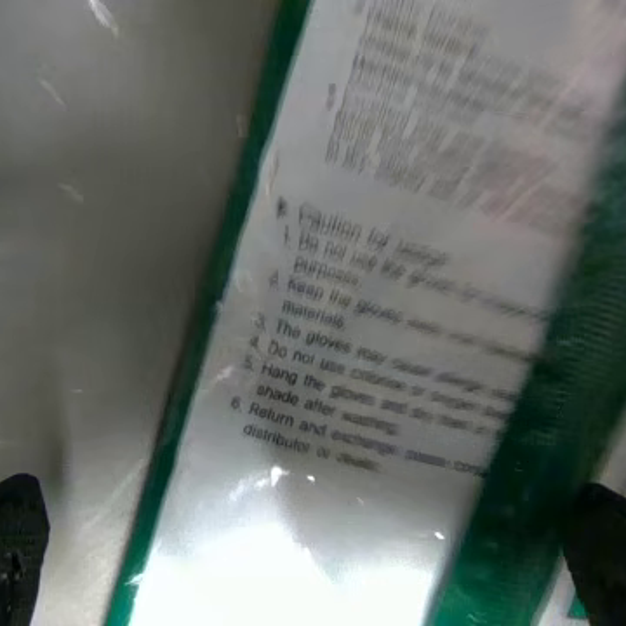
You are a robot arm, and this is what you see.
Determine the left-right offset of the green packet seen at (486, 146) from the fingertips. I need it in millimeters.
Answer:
30 millimeters to the right.
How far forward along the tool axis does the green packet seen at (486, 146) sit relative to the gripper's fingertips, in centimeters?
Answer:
~2.6 centimeters.
